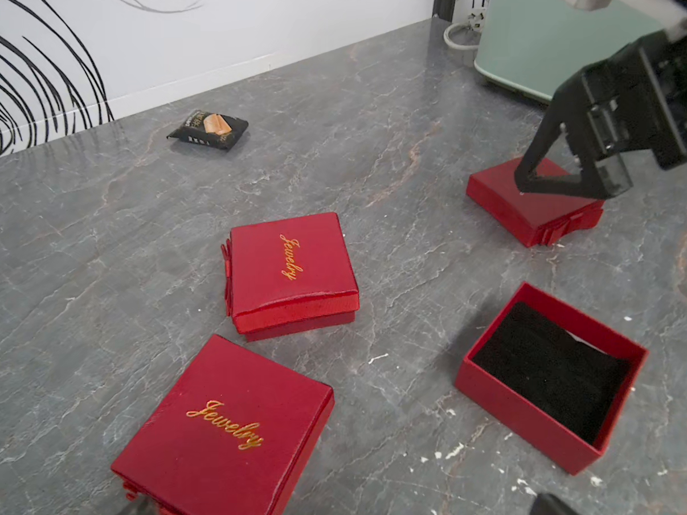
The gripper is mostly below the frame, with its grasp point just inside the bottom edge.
Question: What forward distance along the gripper's pointing direction separates the fingertips from the red jewelry box at (x=219, y=472)? Report lengths in centimetres. Digits only.
Answer: 6.9

Question: The red jewelry box at (x=219, y=472), left of the hand or right of it?
Answer: left

